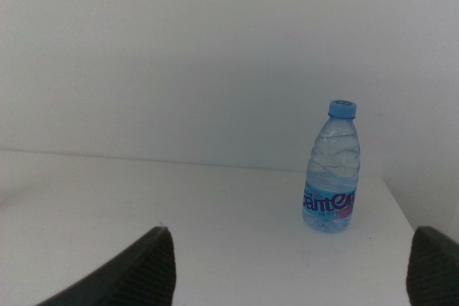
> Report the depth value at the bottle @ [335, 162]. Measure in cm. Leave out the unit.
44.2
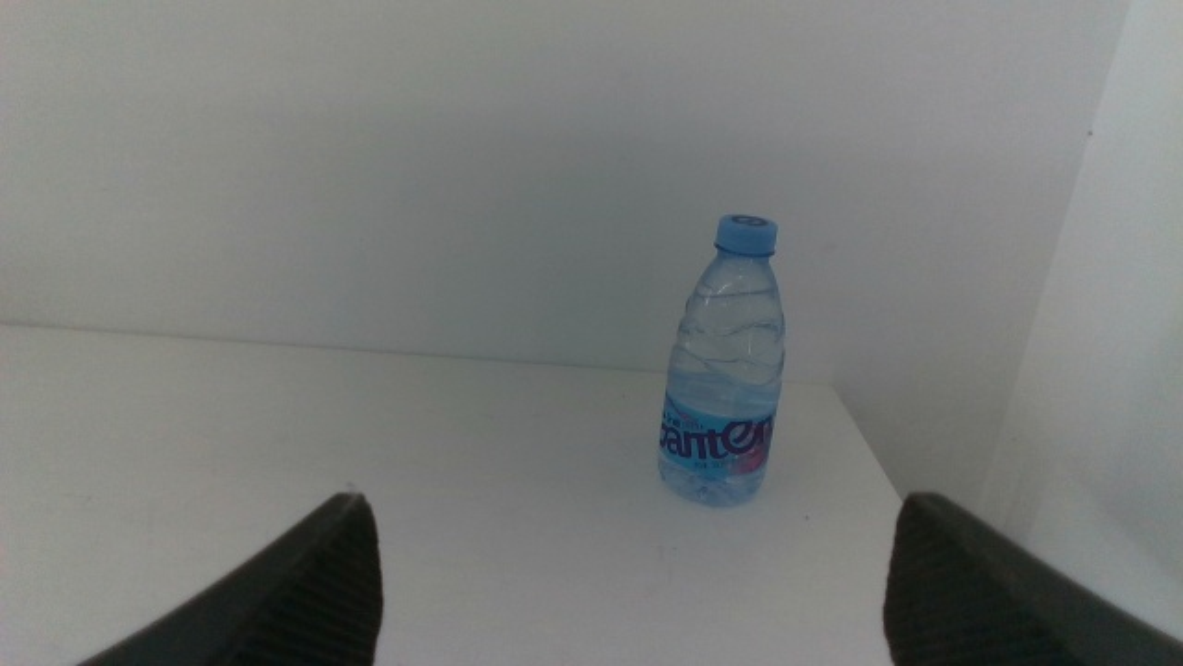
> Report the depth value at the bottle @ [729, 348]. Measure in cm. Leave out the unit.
44.0
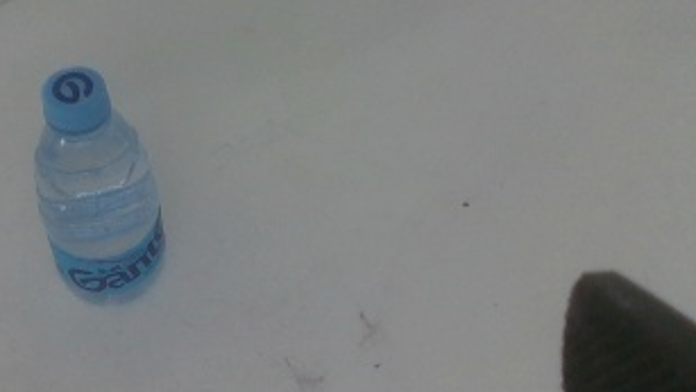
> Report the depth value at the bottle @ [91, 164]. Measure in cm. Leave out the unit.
51.3
